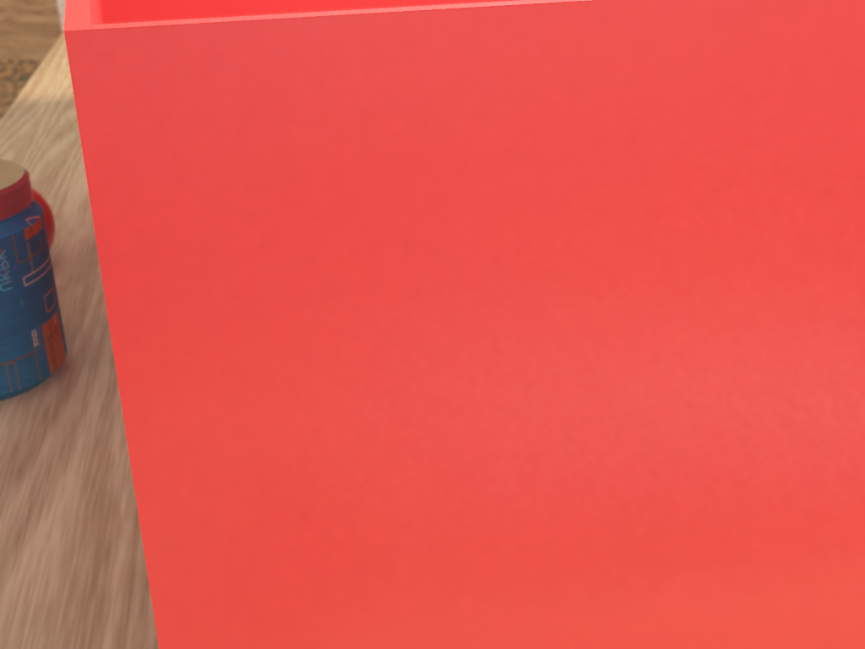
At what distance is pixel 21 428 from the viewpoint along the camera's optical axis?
1.613 ft

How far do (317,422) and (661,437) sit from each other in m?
0.093

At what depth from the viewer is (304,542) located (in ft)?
0.862

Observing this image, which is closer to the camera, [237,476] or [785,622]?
[237,476]

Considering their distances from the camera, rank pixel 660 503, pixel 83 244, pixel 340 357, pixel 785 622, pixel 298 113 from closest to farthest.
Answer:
pixel 298 113 < pixel 340 357 < pixel 660 503 < pixel 785 622 < pixel 83 244

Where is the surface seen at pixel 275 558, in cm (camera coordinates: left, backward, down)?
(3.8, -26.2, 5.7)

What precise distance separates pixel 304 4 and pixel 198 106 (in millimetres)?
614

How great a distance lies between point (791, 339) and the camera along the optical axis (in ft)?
0.919

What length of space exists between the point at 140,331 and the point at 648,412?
0.425 feet

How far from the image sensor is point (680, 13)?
0.232 metres

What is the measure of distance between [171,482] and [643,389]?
11.9 cm

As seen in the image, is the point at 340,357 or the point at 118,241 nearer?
the point at 118,241

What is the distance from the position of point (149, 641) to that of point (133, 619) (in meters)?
0.014

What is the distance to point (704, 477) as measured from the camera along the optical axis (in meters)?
0.292

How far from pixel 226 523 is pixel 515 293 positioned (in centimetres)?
8.7

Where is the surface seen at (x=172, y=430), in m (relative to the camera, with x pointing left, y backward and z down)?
(0.058, -0.239, 0.024)

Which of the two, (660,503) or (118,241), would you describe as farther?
(660,503)

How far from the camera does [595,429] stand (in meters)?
0.274

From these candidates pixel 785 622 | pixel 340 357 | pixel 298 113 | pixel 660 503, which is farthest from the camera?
pixel 785 622

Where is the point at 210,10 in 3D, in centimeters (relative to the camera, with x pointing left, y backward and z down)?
(16.0, -77.4, -22.7)

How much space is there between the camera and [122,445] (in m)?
0.478

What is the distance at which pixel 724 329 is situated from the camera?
10.72 inches

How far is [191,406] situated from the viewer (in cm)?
23.8
